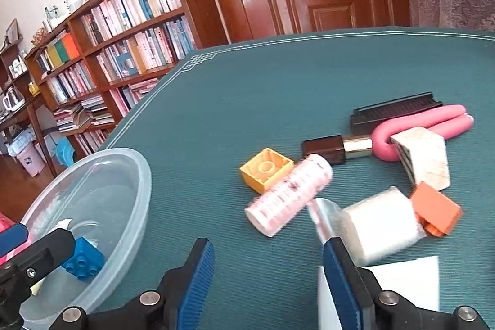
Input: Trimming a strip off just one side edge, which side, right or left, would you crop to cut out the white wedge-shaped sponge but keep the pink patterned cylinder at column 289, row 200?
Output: Right.
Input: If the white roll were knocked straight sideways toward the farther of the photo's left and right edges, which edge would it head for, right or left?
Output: Left.
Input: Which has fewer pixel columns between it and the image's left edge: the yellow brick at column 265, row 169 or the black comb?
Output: The yellow brick.
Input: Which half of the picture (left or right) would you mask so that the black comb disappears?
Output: Right.
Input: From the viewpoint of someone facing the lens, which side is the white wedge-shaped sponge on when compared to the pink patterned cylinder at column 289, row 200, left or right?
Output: Left.
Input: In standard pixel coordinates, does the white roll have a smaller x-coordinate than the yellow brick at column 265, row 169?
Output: No.
